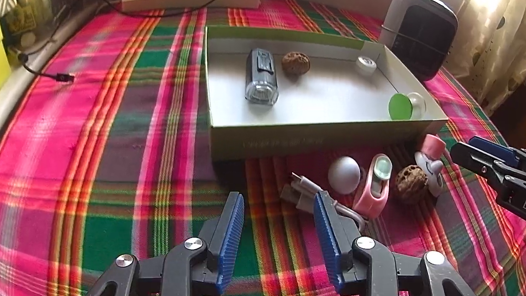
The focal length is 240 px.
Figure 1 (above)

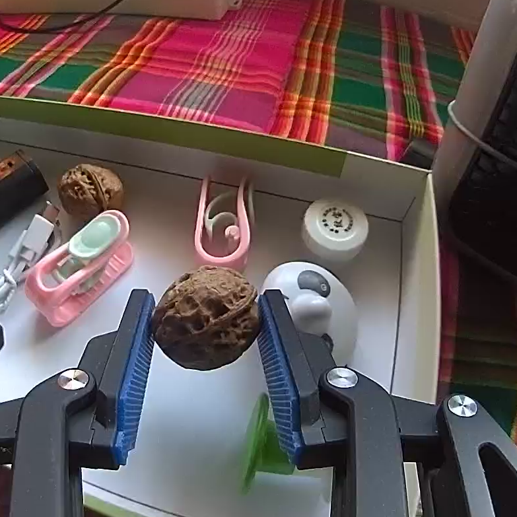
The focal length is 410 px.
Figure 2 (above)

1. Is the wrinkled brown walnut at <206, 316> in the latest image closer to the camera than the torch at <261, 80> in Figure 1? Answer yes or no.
yes
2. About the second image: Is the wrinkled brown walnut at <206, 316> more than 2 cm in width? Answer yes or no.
yes
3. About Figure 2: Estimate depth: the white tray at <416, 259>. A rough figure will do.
14 cm
